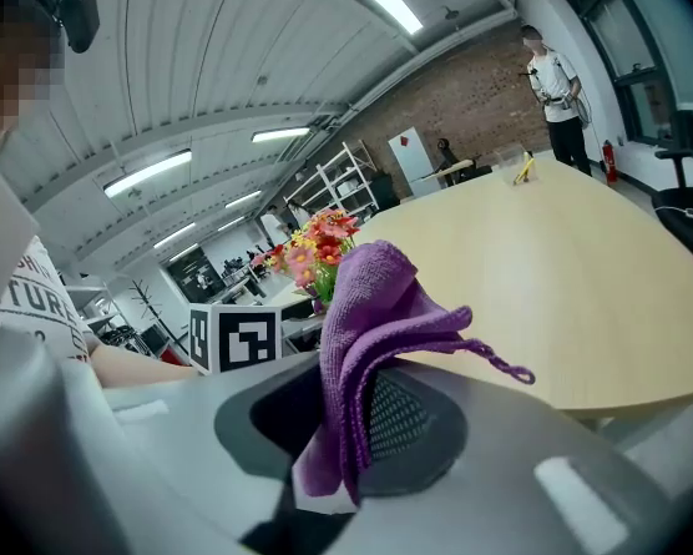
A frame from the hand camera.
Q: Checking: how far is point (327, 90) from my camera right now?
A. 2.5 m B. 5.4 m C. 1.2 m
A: A
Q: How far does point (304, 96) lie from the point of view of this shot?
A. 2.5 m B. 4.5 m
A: A
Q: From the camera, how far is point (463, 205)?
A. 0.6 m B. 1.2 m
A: A
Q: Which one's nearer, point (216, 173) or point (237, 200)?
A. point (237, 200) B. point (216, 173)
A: B
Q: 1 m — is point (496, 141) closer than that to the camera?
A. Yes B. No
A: B
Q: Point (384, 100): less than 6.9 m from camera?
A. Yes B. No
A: A
